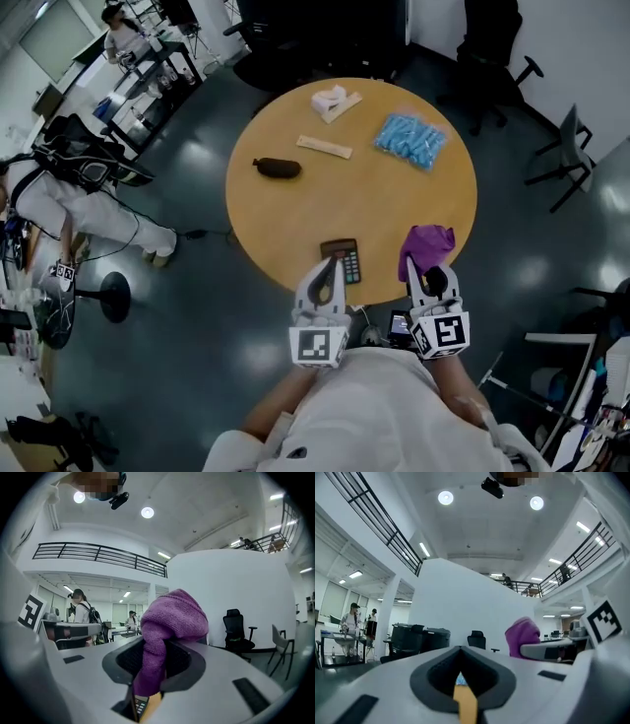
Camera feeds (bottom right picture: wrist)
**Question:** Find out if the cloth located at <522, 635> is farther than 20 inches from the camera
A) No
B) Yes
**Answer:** A

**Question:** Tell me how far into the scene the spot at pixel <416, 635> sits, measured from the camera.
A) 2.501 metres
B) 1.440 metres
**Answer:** B

